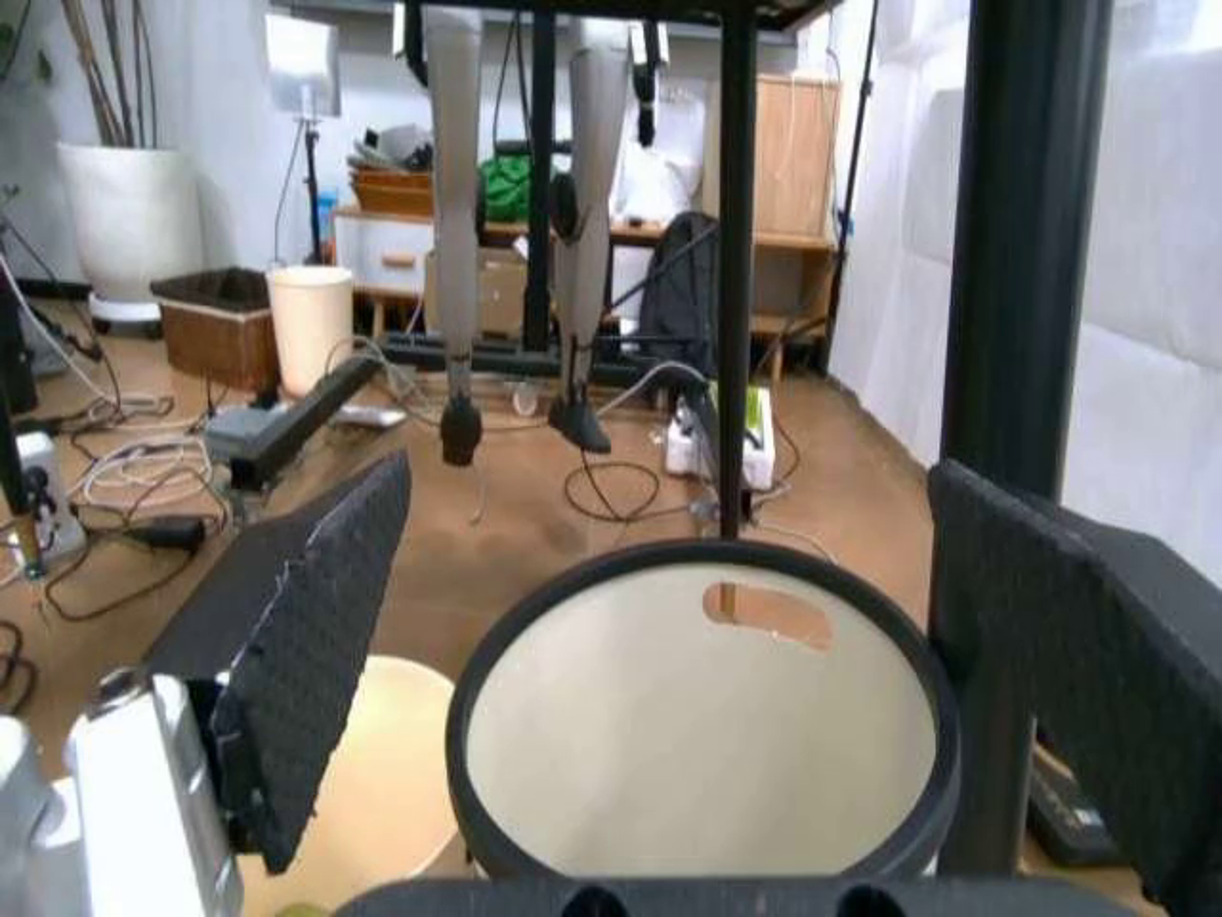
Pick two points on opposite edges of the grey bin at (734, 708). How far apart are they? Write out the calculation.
Actual span ≈ 22.5 cm
Edge pixels: (449, 710), (951, 707)
Span in pixels = √((951 − 449)² + (710 − 707)²) = 502 px
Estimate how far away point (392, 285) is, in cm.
229.7
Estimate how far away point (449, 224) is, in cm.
106.5
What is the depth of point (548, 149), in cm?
174.0
